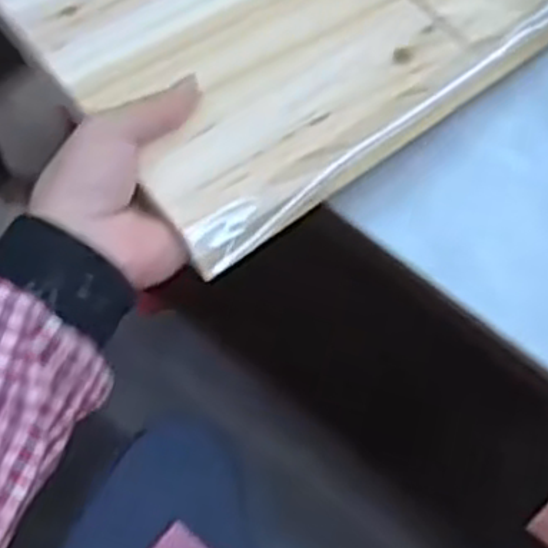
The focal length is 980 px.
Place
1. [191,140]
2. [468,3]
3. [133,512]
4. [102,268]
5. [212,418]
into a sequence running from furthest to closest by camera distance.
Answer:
[212,418] → [133,512] → [468,3] → [191,140] → [102,268]

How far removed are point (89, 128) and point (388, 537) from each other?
836 mm

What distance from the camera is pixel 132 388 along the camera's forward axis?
1173mm

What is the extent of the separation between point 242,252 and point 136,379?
70.9cm

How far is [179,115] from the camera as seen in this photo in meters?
0.505

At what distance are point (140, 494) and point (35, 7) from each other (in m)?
0.375

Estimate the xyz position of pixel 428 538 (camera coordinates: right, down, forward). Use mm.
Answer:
(177, 302, 1177)

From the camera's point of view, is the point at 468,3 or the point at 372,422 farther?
the point at 372,422

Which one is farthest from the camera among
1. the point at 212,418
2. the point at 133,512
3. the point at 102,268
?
the point at 212,418

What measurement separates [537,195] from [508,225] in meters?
0.027

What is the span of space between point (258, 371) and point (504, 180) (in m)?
0.688

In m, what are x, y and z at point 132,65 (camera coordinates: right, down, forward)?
(-0.079, -0.116, 0.536)

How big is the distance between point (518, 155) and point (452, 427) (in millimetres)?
682

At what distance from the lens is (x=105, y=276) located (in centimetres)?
43.9

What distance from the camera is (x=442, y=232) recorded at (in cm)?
53.6

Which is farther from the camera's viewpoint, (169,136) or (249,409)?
(249,409)

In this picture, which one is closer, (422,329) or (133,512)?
(133,512)

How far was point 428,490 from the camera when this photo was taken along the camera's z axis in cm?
119.1

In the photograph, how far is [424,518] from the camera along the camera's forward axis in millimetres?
1184

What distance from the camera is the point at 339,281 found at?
3.959 ft

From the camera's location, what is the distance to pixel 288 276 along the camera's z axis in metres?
1.201

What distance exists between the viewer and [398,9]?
0.564 meters

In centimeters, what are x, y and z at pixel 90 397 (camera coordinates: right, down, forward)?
(-7.8, 5.2, 42.2)
